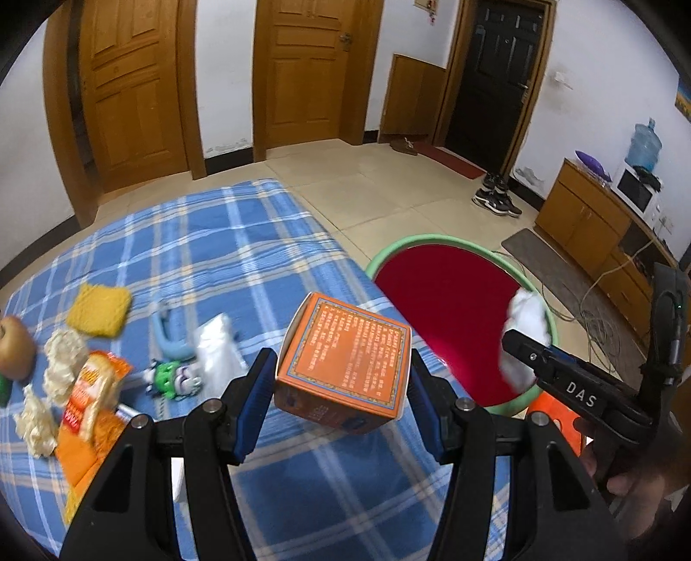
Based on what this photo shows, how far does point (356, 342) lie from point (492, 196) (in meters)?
1.894

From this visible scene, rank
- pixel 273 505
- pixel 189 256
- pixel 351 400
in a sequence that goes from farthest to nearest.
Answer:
pixel 189 256 > pixel 273 505 > pixel 351 400

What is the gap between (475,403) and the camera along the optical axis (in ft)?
0.241

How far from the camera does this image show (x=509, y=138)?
1.774 meters

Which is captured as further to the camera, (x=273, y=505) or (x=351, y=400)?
(x=273, y=505)

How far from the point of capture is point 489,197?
5.051ft

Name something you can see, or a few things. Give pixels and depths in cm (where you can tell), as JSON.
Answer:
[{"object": "orange snack packet", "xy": [93, 384]}, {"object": "table", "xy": [207, 241], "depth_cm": 26.4}, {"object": "yellow sponge", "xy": [99, 308]}, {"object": "small green toy", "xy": [171, 375], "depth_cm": 15.0}, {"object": "orange box", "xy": [343, 360], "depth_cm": 10.1}, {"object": "clear plastic bag", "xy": [216, 347]}]

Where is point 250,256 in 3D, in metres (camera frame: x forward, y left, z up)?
(0.257, 0.093, 0.029)

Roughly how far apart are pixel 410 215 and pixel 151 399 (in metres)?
1.403

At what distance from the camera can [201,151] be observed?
1.375 metres

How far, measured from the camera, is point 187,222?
28.3 cm

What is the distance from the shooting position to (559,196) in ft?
3.945

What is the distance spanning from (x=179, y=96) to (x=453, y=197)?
1.930 m

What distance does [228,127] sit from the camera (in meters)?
1.374

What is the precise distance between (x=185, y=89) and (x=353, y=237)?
4.440ft

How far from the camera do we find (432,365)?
0.197 meters

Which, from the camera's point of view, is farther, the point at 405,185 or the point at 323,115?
the point at 323,115

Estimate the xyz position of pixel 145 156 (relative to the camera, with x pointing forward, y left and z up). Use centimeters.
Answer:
(132.3, 138.8, 91.0)
